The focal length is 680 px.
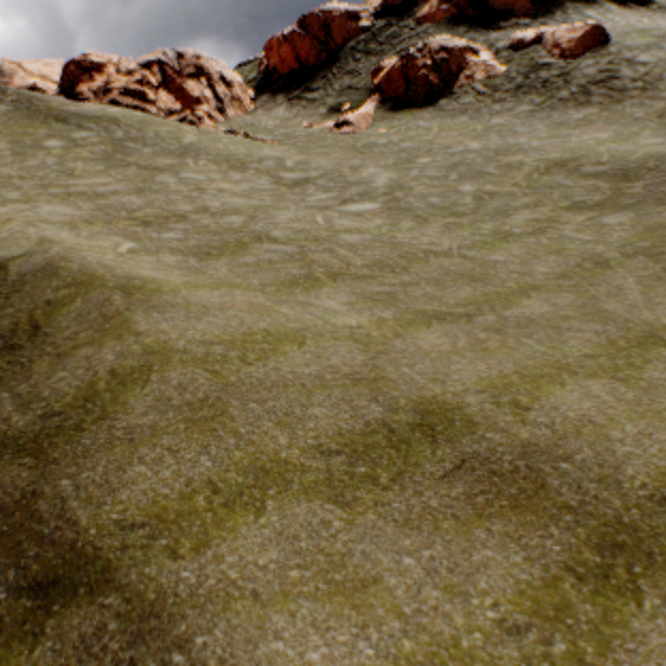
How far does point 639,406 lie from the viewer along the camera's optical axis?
37.3 ft

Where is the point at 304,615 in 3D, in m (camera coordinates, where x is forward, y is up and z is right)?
(7.47, -3.16, -0.34)

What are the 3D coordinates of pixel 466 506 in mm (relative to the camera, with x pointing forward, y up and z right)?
(9476, -2419, 1811)

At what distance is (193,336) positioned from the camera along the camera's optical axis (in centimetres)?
1226

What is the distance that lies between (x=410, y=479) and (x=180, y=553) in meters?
3.52

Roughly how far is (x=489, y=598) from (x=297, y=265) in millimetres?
11071

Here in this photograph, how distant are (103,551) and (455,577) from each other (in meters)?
4.27

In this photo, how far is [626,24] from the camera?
43.6m

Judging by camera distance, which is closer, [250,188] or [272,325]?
[272,325]

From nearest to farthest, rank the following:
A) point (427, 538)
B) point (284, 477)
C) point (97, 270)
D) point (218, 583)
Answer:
point (218, 583) < point (427, 538) < point (284, 477) < point (97, 270)

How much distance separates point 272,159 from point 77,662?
980 inches

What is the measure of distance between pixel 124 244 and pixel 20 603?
11582 millimetres

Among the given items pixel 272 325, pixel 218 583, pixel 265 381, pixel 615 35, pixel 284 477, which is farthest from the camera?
pixel 615 35

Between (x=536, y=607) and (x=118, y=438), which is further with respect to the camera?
(x=118, y=438)

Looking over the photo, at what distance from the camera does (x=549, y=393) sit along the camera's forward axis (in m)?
11.7

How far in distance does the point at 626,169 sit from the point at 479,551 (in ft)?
62.6

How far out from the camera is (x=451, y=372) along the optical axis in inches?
482

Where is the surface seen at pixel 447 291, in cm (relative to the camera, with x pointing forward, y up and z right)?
(1634, 94, 263)

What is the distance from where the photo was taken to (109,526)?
326 inches

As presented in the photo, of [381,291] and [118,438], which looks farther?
[381,291]

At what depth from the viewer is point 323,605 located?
765cm

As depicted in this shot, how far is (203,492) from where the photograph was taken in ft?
29.5

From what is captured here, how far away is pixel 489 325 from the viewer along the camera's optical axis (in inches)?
572
